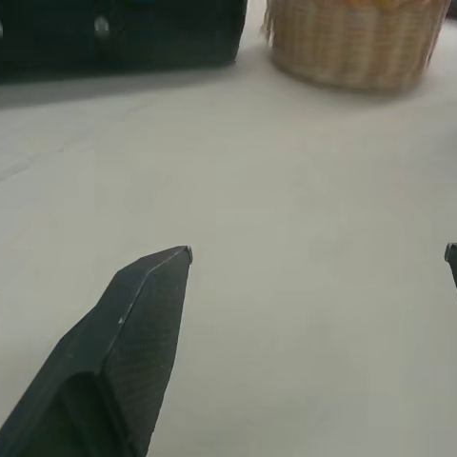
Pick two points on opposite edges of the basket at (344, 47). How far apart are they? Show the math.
Real size: about 19.0 cm
Edge pixels: (270, 47), (434, 47)
Apparent size = 434 - 270 = 164 px
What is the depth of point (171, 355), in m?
0.083
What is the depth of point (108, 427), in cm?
6.1
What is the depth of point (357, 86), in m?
0.423
